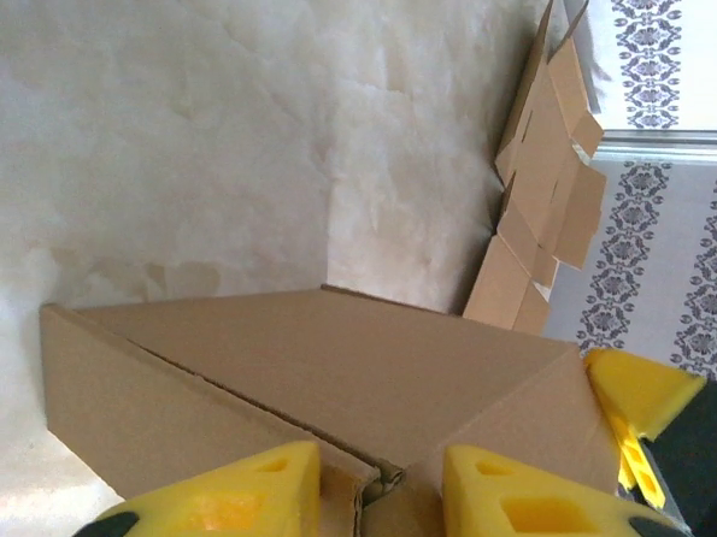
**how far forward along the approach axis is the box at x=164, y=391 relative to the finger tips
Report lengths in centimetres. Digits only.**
3.5

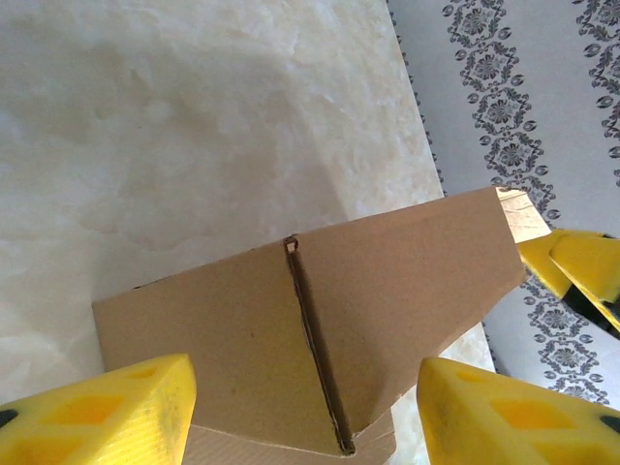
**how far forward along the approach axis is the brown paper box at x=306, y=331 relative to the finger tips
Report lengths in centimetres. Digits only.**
0.7

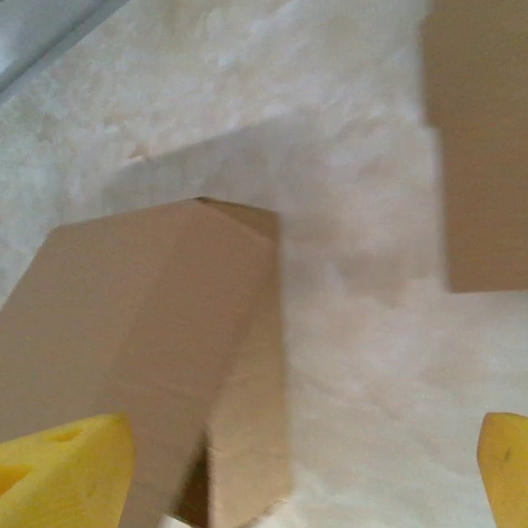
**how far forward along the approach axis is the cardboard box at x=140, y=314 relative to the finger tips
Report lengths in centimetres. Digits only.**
8.4

